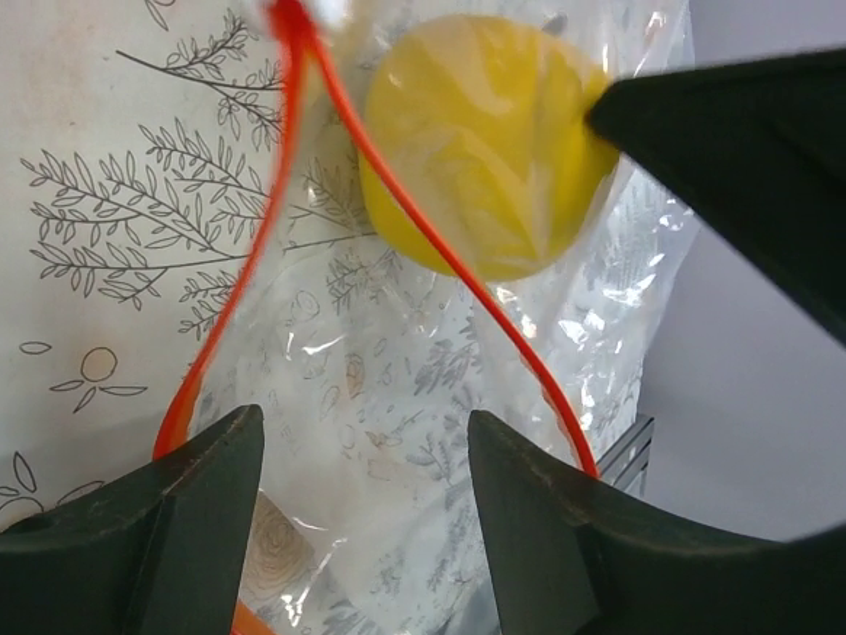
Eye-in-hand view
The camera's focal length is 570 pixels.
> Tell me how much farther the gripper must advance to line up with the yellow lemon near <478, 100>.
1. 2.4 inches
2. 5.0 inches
1. 2.4 inches
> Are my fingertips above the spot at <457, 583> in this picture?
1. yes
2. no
1. yes
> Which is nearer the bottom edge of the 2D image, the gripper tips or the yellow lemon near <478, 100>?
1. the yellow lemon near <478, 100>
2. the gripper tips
2. the gripper tips
